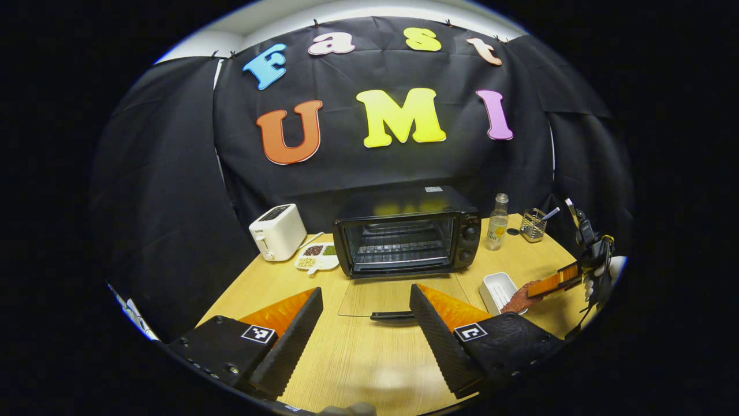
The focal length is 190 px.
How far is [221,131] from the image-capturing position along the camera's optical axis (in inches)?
22.46

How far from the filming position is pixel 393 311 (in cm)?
34.5

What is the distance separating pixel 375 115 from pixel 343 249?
58.8cm

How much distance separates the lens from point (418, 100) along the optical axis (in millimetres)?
608

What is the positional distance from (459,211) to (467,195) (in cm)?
43.4

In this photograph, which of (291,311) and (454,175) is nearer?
(291,311)

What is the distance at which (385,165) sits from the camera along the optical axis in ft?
2.293

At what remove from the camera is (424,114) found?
0.628m

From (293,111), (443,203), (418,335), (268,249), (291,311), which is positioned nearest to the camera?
(291,311)

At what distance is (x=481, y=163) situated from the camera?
2.147 feet

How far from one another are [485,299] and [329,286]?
0.386 m

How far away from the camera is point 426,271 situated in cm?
41.8

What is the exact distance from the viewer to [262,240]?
0.513 metres

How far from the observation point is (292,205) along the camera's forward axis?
671 millimetres

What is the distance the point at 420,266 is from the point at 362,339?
0.790ft

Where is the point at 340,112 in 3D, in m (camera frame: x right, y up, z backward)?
(-0.107, 0.453, -0.640)

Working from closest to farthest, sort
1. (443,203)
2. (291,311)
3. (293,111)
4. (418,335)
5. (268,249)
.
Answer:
1. (291,311)
2. (418,335)
3. (443,203)
4. (268,249)
5. (293,111)

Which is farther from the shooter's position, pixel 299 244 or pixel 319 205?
pixel 319 205

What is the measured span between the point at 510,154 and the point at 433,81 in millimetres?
508

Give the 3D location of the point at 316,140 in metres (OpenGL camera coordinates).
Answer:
(-0.205, 0.329, -0.674)

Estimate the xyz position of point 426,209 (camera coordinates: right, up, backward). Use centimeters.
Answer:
(12.8, 0.6, -38.6)

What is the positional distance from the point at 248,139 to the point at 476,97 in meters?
1.021

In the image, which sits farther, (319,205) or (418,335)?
(319,205)
